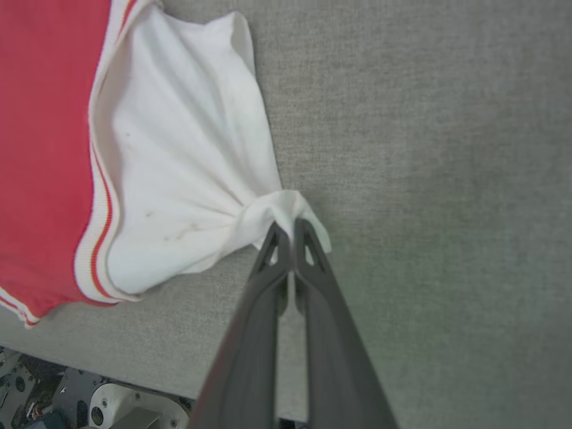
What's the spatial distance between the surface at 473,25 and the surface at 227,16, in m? 0.103 meters.
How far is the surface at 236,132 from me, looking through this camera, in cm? 13.3 centimeters.
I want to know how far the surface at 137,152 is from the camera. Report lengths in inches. 5.5 inches.
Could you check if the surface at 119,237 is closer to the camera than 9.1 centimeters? No.
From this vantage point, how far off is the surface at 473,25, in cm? 11.1 centimeters.
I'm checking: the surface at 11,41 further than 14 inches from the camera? No.
